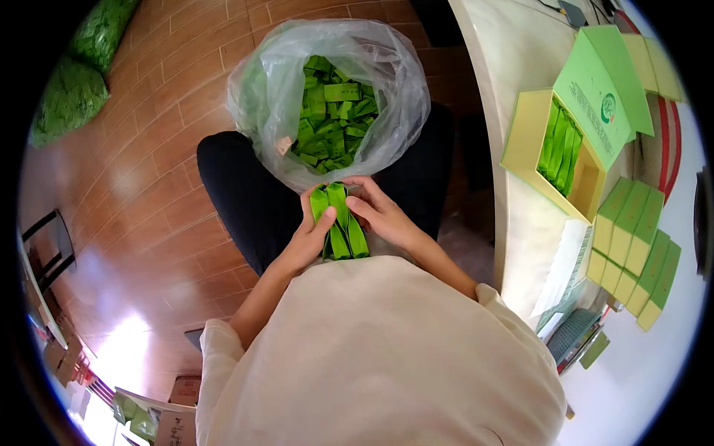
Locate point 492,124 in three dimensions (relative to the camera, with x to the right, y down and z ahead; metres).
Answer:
(0.178, -0.138, 0.261)

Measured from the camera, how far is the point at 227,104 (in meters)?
0.45

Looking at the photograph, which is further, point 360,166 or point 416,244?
point 360,166

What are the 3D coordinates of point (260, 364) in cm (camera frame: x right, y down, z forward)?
(-10.9, 14.7, 18.9)

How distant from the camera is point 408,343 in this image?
204 mm

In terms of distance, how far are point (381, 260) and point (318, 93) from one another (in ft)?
1.76

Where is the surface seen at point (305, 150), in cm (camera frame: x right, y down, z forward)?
(-17.5, -21.9, 63.8)

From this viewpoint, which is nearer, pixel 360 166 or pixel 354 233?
pixel 354 233

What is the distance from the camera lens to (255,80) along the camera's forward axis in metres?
0.46

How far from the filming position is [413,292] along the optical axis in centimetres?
26.7

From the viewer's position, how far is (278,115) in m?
0.43

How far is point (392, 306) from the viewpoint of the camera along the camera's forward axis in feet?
0.82

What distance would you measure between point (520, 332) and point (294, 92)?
1.962 feet

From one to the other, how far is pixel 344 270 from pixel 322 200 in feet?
0.33

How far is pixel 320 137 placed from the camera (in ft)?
2.05

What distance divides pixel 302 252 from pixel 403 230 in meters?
0.14

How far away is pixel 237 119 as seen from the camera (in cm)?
47.3

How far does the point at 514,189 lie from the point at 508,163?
0.05 meters

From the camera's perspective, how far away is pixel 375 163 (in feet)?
1.56

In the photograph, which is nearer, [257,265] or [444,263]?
[444,263]

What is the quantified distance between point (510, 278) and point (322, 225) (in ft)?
1.15
